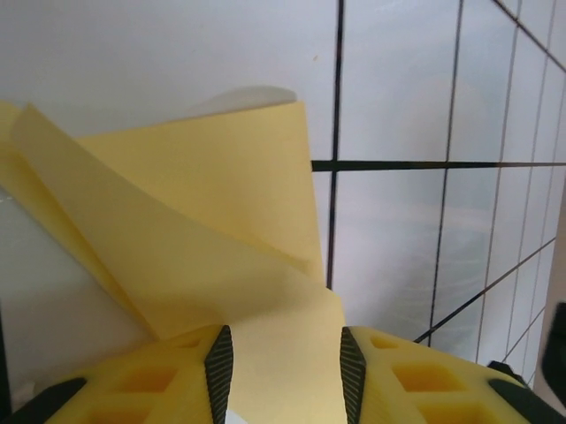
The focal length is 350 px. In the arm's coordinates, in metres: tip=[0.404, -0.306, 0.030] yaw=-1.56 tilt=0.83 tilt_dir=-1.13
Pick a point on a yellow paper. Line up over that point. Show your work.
Yellow paper: pixel (204, 266)
Going straight down, the gripper lands at: (253, 324)
Error right in the picture ≈ -0.016 m
Error up in the picture ≈ 0.021 m
Picture right, in the arm's axes = (cos(yaw), sin(yaw)) = (cos(-1.56), sin(-1.56)) = (0.011, -1.000)
Picture up, in the arm's axes = (-sin(yaw), cos(yaw)) = (1.000, 0.011)
Move = error right × picture right + error up × picture up = -0.016 × (0.011, -1.000) + 0.021 × (1.000, 0.011) = (0.021, 0.016) m
New position = tip + move = (0.404, -0.306) + (0.021, 0.016) = (0.425, -0.290) m
Length of the move = √(0.021² + 0.016²) = 0.026 m
Lined up to begin with (within 0.02 m)? 0.026 ≥ 0.02, so no
